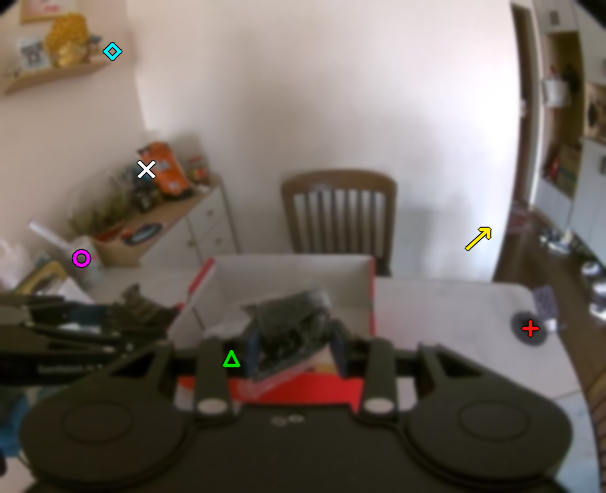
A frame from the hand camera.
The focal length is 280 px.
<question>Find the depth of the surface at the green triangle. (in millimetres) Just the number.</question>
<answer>91</answer>
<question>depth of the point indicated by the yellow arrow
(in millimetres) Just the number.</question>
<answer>1034</answer>
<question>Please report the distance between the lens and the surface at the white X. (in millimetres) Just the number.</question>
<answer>979</answer>
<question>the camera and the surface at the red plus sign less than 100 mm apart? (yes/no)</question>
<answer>no</answer>
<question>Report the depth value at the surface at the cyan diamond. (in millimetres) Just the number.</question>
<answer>745</answer>
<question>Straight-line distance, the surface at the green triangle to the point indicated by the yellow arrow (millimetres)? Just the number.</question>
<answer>1288</answer>
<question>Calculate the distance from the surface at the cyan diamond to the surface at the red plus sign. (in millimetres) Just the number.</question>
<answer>1598</answer>
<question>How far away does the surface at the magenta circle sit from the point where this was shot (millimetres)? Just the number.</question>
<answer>601</answer>
